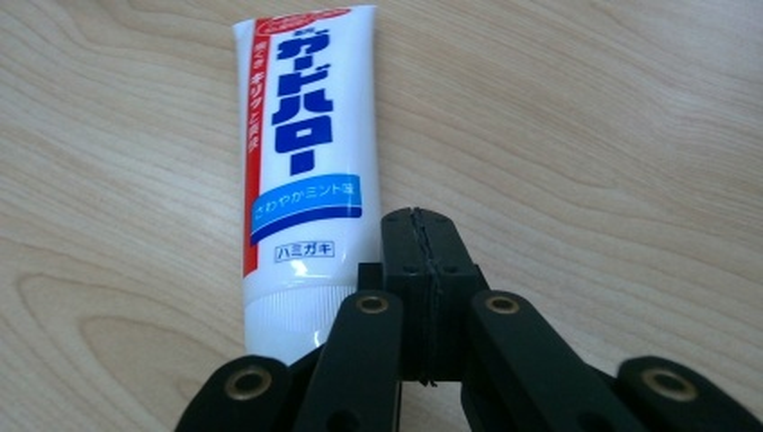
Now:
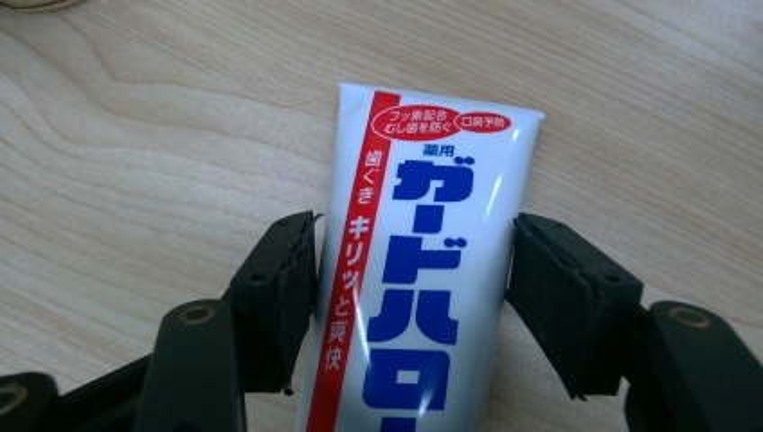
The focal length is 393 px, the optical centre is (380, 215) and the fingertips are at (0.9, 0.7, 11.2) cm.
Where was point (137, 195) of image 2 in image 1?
[136, 77]
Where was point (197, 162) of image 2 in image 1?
[181, 59]
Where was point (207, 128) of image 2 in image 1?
[193, 40]
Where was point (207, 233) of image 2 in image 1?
[180, 102]
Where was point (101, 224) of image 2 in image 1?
[104, 93]
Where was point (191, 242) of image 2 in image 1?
[168, 107]
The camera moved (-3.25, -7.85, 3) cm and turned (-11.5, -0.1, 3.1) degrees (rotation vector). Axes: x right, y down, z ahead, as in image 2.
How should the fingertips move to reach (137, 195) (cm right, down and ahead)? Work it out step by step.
Match in image 1: (136, 77)
Lens distortion: small
Without the rotation = (136, 77) rotated by (11.5, 0.1, -3.1) degrees = (104, -4)
Parallax in y = -4 − 195 = -199 px
Pixels from centre = -4 − 215 = -219 px
Depth = (focal length × move down − pixels from centre × move ahead) ÷ parallax = (393 × (-7.85) − (-219) × 3) ÷ (-199) = (-3085.05 − (-657)) ÷ (-199) = -2428.05 ÷ (-199) = 12.2 cm
Right of the camera = (x − centre x) × depth ÷ focal length = (137 − 380) × 12.2 ÷ 393 = -7.5 cm
Down from the camera = (y − centre y) × depth ÷ focal length = (195 − 215) × 12.2 ÷ 393 = -0.6 cm
Offset = (right, down, depth) − fingertips = (-7.5, -0.6, 12.2) − (0.9, 0.7, 11.2) = (-8.4, -1.3, 1.0) cm
Between the fingers? no
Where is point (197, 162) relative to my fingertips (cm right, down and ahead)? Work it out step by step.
Match in image 1: (181, 59)
Lens distortion: small
Without the rotation = (181, 59) rotated by (11.5, 0.1, -3.1) degrees = (149, -29)
Parallax in y = -29 − 162 = -191 px
Pixels from centre = -29 − 215 = -244 px
Depth = (focal length × move down − pixels from centre × move ahead) ÷ parallax = (393 × (-7.85) − (-244) × 3) ÷ (-191) = (-3085.05 − (-732)) ÷ (-191) = -2353.05 ÷ (-191) = 12.3 cm
Right of the camera = (x − centre x) × depth ÷ focal length = (197 − 380) × 12.3 ÷ 393 = -5.7 cm
Down from the camera = (y − centre y) × depth ÷ focal length = (162 − 215) × 12.3 ÷ 393 = -1.7 cm
Offset = (right, down, depth) − fingertips = (-5.7, -1.7, 12.3) − (0.9, 0.7, 11.2) = (-6.6, -2.4, 1.1) cm
Between the fingers? no
